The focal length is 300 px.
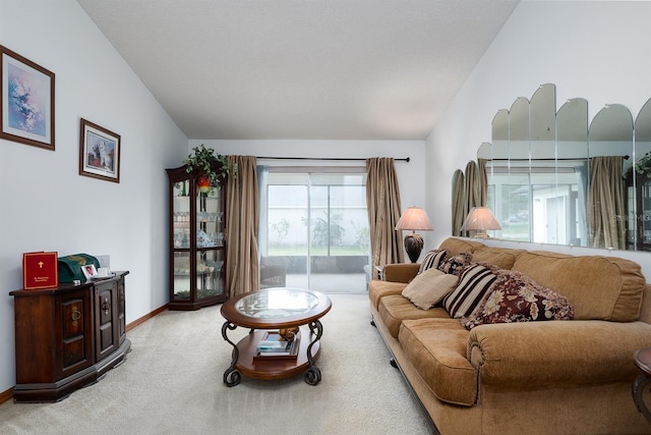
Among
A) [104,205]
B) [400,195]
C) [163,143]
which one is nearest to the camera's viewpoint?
[104,205]

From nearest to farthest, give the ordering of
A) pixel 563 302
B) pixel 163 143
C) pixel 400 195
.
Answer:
1. pixel 563 302
2. pixel 163 143
3. pixel 400 195

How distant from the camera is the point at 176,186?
3973mm

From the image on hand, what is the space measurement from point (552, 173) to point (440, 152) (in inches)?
82.7

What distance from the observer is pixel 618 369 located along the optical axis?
1238 mm

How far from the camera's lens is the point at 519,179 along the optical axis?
7.84 ft

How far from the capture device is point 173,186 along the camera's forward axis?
3.97 m

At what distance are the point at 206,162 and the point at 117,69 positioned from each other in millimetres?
1315

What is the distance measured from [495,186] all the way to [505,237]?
1.53 feet

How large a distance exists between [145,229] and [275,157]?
6.77 ft

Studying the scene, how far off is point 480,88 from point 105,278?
3.72m

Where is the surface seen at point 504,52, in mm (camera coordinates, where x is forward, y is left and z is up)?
(2549, -1515, 1399)

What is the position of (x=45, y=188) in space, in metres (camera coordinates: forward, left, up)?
(2.19, 2.04, 0.21)

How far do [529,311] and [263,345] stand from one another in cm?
173

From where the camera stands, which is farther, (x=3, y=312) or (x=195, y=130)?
(x=195, y=130)

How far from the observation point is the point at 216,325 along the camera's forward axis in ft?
10.7

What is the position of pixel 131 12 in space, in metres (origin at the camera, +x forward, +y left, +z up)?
(2.49, 1.61, 1.69)

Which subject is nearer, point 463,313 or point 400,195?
point 463,313

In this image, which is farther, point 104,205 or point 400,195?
point 400,195

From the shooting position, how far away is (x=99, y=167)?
8.92 feet

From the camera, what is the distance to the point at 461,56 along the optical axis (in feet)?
9.57

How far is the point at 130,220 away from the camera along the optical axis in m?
3.21

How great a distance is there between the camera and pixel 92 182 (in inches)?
104
